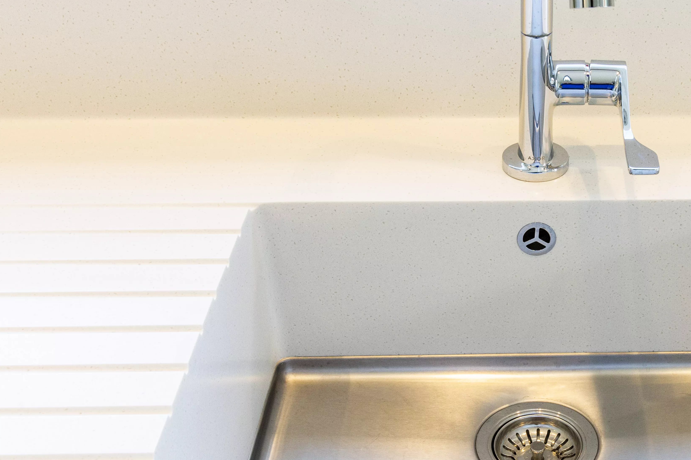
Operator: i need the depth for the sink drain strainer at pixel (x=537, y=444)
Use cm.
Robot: Looks like 119.1 centimetres.
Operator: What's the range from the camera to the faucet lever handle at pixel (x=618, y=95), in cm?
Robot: The faucet lever handle at pixel (x=618, y=95) sits about 115.3 centimetres away.
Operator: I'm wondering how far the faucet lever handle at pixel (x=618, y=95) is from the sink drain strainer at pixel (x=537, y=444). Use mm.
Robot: Close to 305 millimetres.
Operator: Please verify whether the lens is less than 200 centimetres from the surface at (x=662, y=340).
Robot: yes
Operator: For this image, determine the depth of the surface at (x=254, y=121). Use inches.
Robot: It's about 50.8 inches away.
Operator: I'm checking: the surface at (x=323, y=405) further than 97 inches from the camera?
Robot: no
